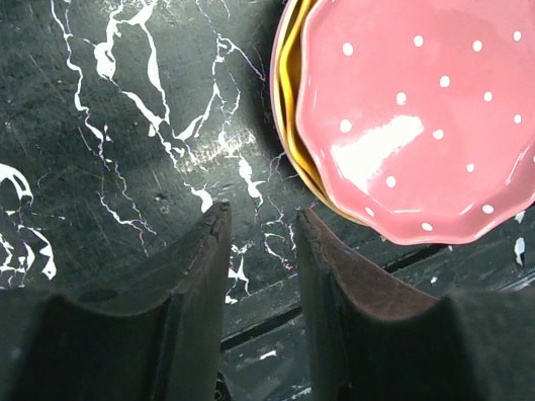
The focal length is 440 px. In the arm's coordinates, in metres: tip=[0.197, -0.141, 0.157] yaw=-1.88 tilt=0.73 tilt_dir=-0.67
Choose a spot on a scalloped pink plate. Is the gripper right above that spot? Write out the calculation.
Scalloped pink plate: at (447, 54)
Going straight down, the gripper lands at: (197, 147)
Offset right in the image ≈ 0.146 m
Offset up in the image ≈ 0.058 m
Image right, in the arm's axes = (cos(yaw), sin(yaw)) = (cos(-1.88), sin(-1.88)) = (-0.304, -0.953)
Image up, in the arm's axes = (-sin(yaw), cos(yaw)) = (0.953, -0.304)
Move = offset right · image right + offset up · image up = 0.146 · (-0.304, -0.953) + 0.058 · (0.953, -0.304) = (0.011, -0.157) m
New position = tip + move = (0.197, -0.141) + (0.011, -0.157) = (0.208, -0.298) m
Distance to move = √(0.011² + (-0.157)²) = 0.157 m
Lined up (within 0.02 m)? 0.157 ≥ 0.02, so no
